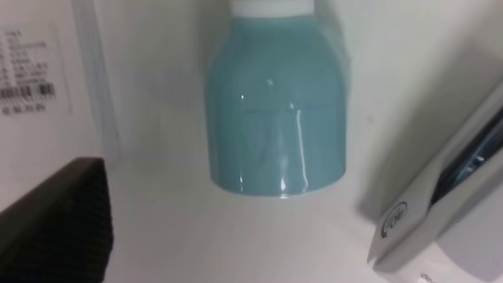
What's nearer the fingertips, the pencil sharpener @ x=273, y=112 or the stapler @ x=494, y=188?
The pencil sharpener
